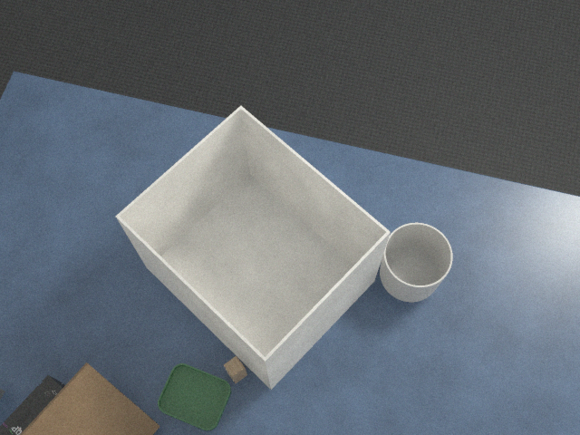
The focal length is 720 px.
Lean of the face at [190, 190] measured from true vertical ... 0°
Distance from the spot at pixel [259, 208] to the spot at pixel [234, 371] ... 24.7 cm
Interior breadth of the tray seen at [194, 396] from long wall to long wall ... 6.3 cm
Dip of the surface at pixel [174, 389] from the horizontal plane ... 0°
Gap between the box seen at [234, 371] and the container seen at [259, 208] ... 0.5 cm
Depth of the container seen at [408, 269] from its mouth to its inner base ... 7.6 cm
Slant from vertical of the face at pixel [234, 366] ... 89°
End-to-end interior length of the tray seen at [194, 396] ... 7.9 cm
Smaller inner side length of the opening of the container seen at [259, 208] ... 19.8 cm
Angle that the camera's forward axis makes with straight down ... 22°
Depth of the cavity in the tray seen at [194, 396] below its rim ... 0.8 cm
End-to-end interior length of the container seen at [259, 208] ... 23.6 cm
